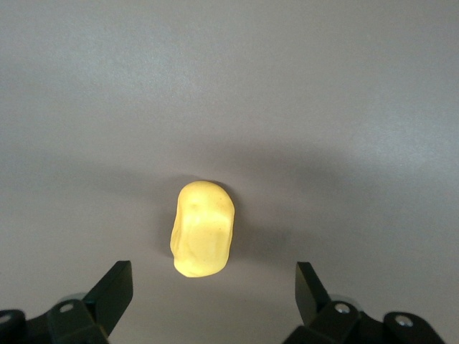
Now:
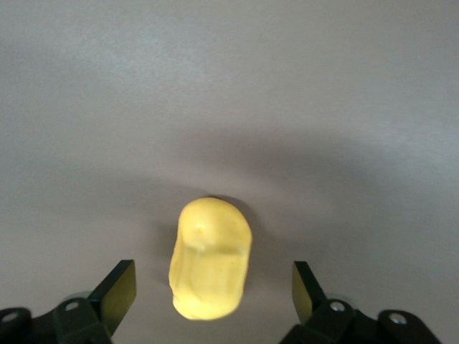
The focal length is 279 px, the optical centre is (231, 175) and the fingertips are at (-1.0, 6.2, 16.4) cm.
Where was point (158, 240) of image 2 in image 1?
[158, 218]
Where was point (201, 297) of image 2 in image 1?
[196, 256]
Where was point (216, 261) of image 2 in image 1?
[207, 228]
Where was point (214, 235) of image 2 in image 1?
[205, 208]
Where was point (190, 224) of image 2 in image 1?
[187, 200]
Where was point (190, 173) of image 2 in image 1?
[186, 164]
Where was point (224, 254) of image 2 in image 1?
[213, 222]
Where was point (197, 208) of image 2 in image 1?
[192, 188]
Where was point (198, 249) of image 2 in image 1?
[193, 219]
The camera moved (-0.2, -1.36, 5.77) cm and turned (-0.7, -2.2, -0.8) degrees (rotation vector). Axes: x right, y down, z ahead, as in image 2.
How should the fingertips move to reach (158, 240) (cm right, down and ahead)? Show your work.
Match in image 1: (158, 218)
Lens distortion: small
Without the rotation = (158, 218) rotated by (0.7, 2.2, 0.8) degrees = (169, 213)
Disparity in y = 213 − 240 = -27 px
Pixels from centre = 213 − 175 = 38 px
Depth = (focal length × move down − pixels from centre × move ahead) / disparity = (279 × (-1.36) − 38 × 5.77) / (-27) = (-379.44 − 219.26) / (-27) = -598.7 / (-27) = 22.2 cm
Right of the camera = (x − centre x) × depth / focal length = (158 − 231) × 22.2 / 279 = -5.8 cm
Down from the camera = (y − centre y) × depth / focal length = (240 − 175) × 22.2 / 279 = 5.2 cm
Offset = (right, down, depth) − fingertips = (-5.8, 5.2, 22.2) − (-1.0, 6.2, 16.4) = (-4.8, -1.0, 5.8) cm
If I closed now, would that point be between the fingertips? no
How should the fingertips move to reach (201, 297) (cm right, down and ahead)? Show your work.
Match in image 1: (196, 256)
Lens distortion: small
Without the rotation = (196, 256) rotated by (0.7, 2.2, 0.8) degrees = (206, 252)
Disparity in y = 252 − 297 = -45 px
Pixels from centre = 252 − 175 = 77 px
Depth = (focal length × move down − pixels from centre × move ahead) / disparity = (279 × (-1.36) − 77 × 5.77) / (-45) = (-379.44 − 444.29) / (-45) = -823.73 / (-45) = 18.3 cm
Right of the camera = (x − centre x) × depth / focal length = (201 − 231) × 18.3 / 279 = -2.0 cm
Down from the camera = (y − centre y) × depth / focal length = (297 − 175) × 18.3 / 279 = 8.0 cm
Offset = (right, down, depth) − fingertips = (-2.0, 8.0, 18.3) − (-1.0, 6.2, 16.4) = (-1.0, 1.8, 1.9) cm
If I closed now, would that point be between the fingertips? no
